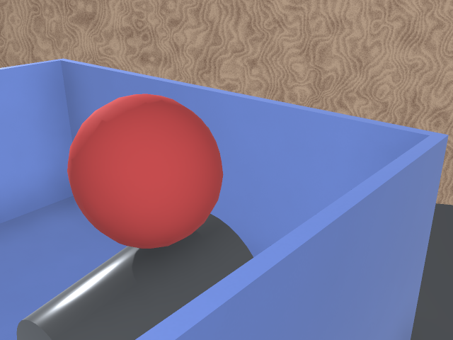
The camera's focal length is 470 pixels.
In this picture, how far from the camera is the surface at (147,251), in centimetres? Just the number. -> 20.5
In this picture, how far from the camera is the surface at (203,115), in centimetres? Just the number. -> 28.5
In this picture, how far from the camera is the surface at (262,289), in centimetres? Just the number. -> 11.1
In this picture, how far from the camera is the surface at (69,119), in centimetres? Just the number. -> 39.2
In this picture, how far from the camera is the surface at (34,328), in centimetres? Just the number. -> 17.5
In this picture, how far from the camera is the surface at (310,329), in centimetres? Just the number. -> 13.9
What distance is the surface at (27,308) from the camera at, in centimetres? Just the number. -> 27.6
How far is the surface at (310,329) located from the surface at (69,119), in centimetres? Just the number. -> 31.0
